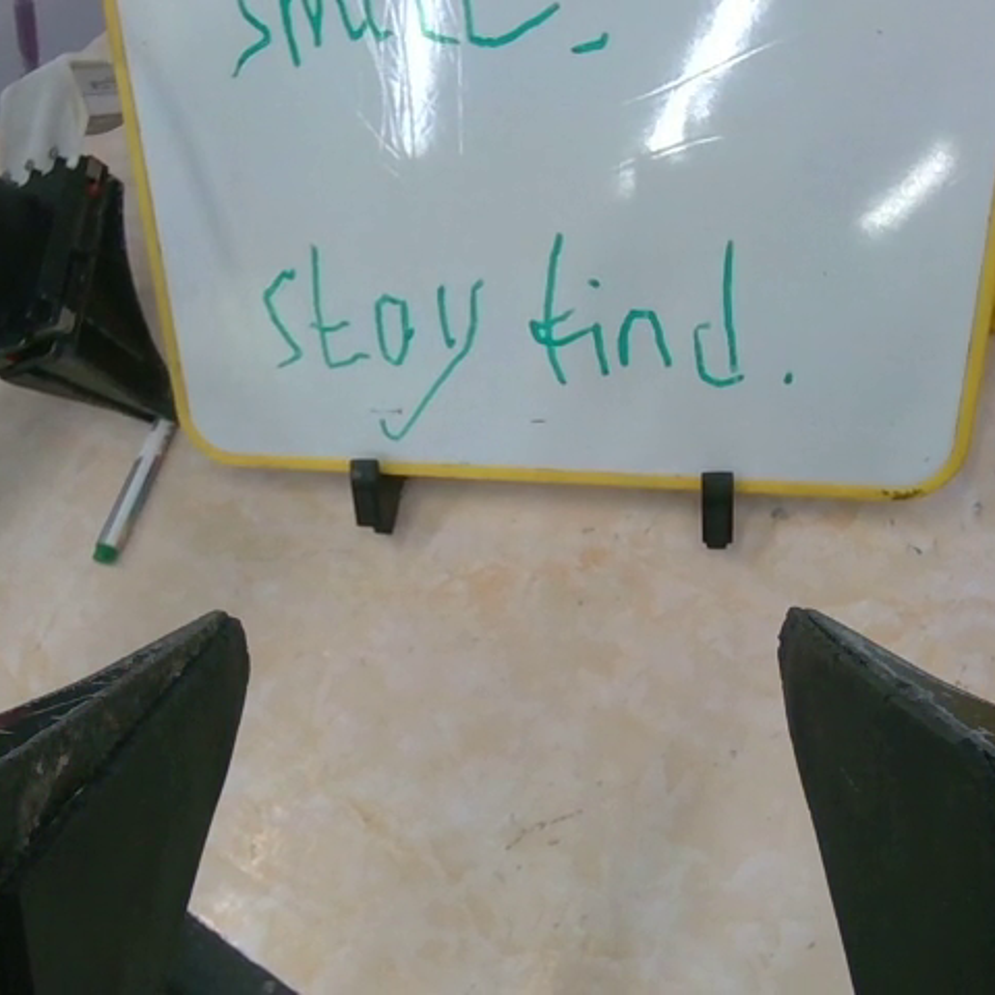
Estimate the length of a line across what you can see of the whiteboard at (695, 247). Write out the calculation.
Physical size ≈ 34.1 cm
Opposite edges: (154, 247), (993, 247)
Size in the image = 993 − 154 = 839 px
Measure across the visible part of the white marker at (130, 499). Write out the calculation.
Physical size ≈ 8.2 cm
Opposite edges: (101, 563), (167, 422)
Size in the image = √((167 − 101)² + (563 − 422)²) = 156 px
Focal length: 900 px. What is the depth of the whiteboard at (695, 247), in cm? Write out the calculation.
Depth = focal length × physical size ÷ size in the image = 900 × 34.1 ÷ 839 = 36.6 cm
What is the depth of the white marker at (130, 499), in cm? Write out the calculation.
Depth = focal length × physical size ÷ size in the image = 900 × 8.2 ÷ 156 = 47.3 cm
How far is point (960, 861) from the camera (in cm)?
8.6
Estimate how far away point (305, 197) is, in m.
0.370
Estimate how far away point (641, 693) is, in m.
0.371
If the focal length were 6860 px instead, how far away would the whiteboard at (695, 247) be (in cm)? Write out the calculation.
Depth = focal length × physical size ÷ size in the image = 6860 × 34.1 ÷ 839 = 278.8 cm
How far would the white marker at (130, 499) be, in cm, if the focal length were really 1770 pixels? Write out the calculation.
Depth = focal length × physical size ÷ size in the image = 1770 × 8.2 ÷ 156 = 93.0 cm
